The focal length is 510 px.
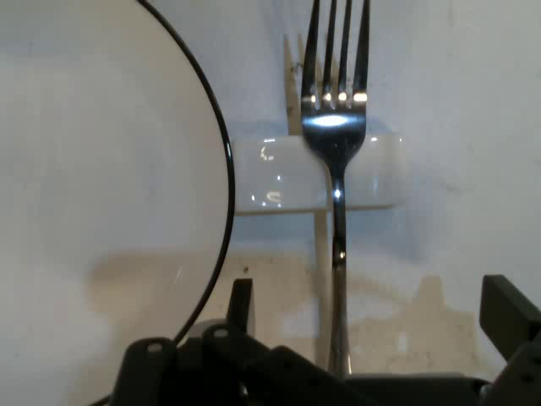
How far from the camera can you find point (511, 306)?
14.5 centimetres

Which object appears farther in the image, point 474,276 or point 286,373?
point 474,276

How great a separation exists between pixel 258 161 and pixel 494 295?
10.3 centimetres

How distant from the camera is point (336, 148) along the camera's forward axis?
0.679 ft

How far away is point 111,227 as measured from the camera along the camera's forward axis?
216mm

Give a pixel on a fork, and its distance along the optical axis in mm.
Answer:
(337, 169), 208 mm

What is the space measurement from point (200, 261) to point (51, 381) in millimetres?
77

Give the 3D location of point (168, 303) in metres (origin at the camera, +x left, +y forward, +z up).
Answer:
(0.042, 0.210, -0.041)

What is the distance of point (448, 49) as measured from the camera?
0.750 ft

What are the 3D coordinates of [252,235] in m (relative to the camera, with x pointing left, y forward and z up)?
(0.008, 0.224, -0.015)

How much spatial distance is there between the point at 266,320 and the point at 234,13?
135 millimetres

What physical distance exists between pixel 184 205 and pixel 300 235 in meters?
0.052

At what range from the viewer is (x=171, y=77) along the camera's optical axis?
20.6 centimetres

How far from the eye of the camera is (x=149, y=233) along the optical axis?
0.217m

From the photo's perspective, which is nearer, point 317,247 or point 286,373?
point 286,373

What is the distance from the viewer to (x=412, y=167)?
228 millimetres

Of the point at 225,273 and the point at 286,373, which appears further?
the point at 225,273

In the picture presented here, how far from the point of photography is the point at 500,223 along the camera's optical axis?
9.07 inches
